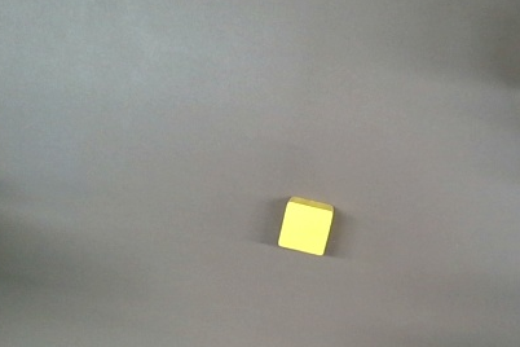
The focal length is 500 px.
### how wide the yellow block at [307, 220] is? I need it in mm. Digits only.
49

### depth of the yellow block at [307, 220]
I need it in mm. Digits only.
525

